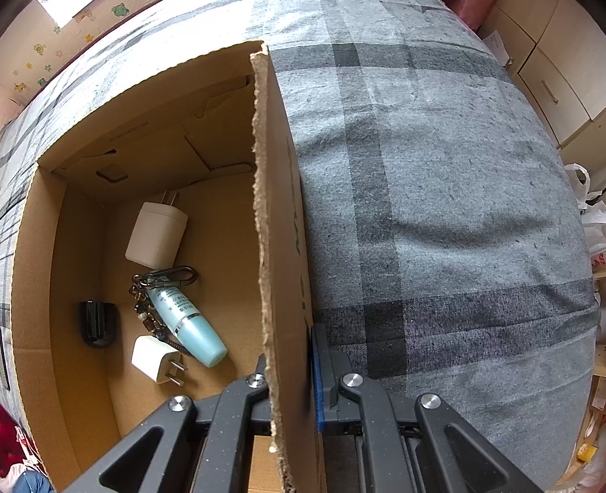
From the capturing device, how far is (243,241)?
7.30 inches

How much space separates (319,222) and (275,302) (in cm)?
12.2

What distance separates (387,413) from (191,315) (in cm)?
13.9

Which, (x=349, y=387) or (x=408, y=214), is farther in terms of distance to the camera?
(x=408, y=214)

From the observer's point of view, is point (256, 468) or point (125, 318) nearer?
point (256, 468)

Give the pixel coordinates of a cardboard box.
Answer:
(274, 210)

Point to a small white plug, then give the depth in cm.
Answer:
[153, 358], 14.5 cm

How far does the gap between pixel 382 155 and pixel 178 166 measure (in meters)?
0.164

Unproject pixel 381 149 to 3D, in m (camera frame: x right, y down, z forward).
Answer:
(0.064, -0.081, 0.190)

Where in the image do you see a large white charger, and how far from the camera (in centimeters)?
[155,235], 16.9 centimeters

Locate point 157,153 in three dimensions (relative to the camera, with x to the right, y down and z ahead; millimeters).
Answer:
(-110, -73, 161)

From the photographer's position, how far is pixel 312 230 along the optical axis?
180mm

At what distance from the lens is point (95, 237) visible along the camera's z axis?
0.194 meters

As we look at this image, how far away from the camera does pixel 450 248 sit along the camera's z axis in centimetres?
16.4

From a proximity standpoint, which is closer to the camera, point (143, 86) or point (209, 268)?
point (143, 86)

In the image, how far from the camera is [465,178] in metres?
0.174

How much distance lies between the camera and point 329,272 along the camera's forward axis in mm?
172

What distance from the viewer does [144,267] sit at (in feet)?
0.627

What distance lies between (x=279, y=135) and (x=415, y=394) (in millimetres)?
178

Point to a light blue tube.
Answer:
[187,320]

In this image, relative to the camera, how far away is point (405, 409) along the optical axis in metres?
0.064
